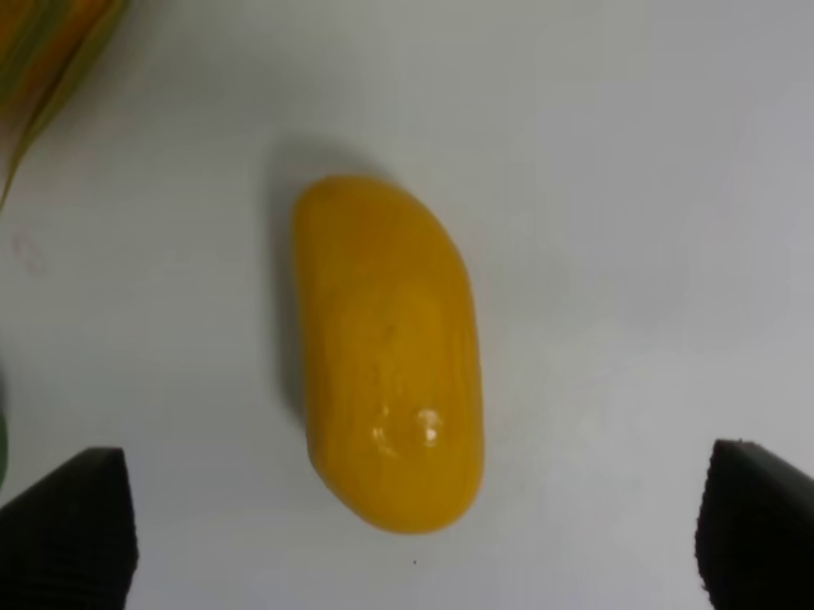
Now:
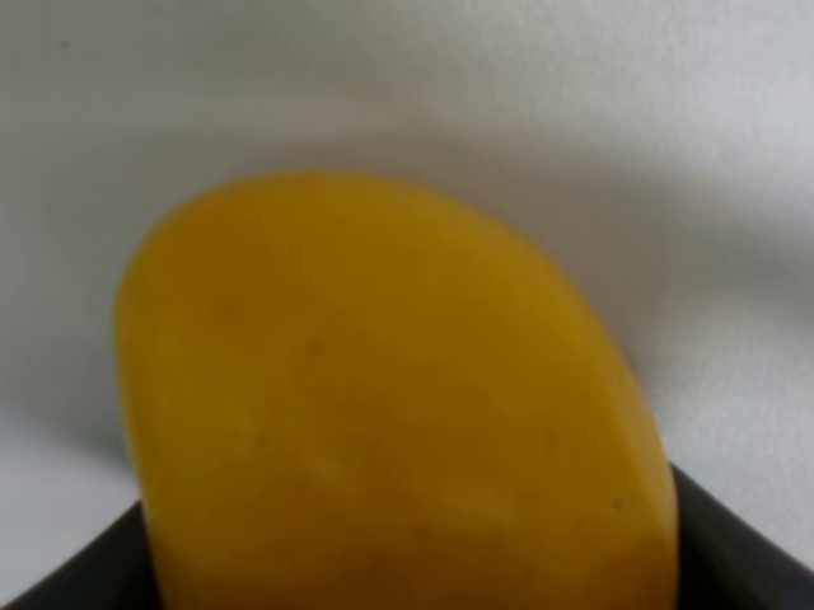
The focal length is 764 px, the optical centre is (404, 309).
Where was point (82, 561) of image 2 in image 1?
on the gripper
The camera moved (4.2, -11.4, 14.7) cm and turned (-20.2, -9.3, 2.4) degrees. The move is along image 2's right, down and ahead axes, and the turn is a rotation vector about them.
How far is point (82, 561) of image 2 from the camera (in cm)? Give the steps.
In image 1: it moves with the camera, so can't triangulate
Depth ≈ 9.5 cm
